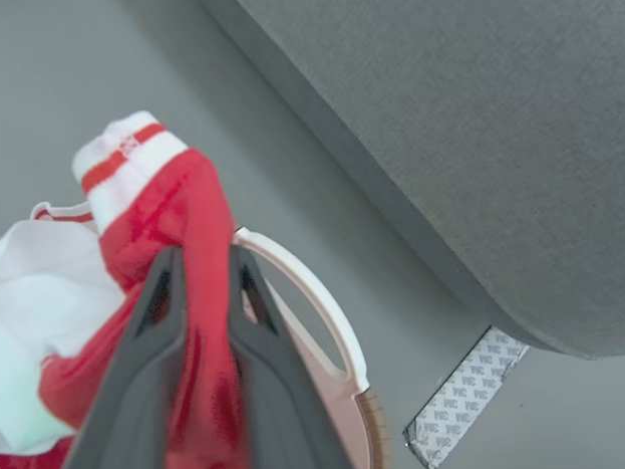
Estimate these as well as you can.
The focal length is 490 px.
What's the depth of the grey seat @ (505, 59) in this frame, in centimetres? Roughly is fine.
31 centimetres
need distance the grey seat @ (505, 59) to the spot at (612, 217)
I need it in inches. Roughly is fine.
4 inches
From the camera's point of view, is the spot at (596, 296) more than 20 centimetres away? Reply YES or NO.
YES
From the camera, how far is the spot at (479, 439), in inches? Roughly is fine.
19 inches
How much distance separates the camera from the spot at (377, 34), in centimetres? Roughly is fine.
35 centimetres
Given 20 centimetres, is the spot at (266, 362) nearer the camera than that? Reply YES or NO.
YES
